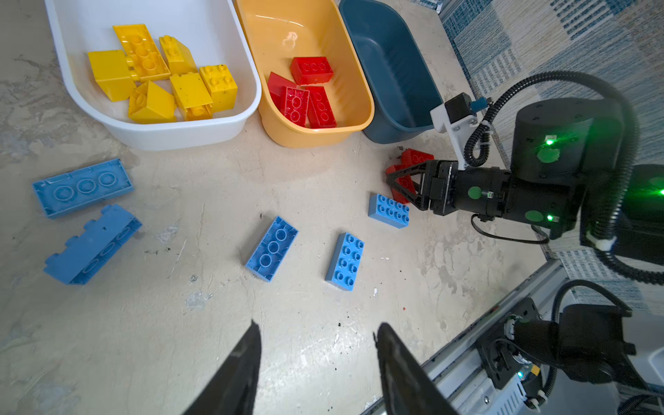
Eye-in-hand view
Q: I'd like to know the width of the studs-up blue lego located at (74, 265). In inches, please.
A: about 1.3 in
Q: So how far away from us is the studs-up blue lego located at (74, 265) in this picture? In inches, please.
A: about 7.1 in
Q: What's the light blue lego located at (344, 265)'s width? In inches, please.
A: about 1.4 in
Q: Distance of the light blue lego located at (344, 265) from the lens? In inches, please.
A: about 11.5 in
Q: How far is the light blue lego located at (344, 265) to the white tub located at (201, 22)? In inches, please.
A: about 14.3 in
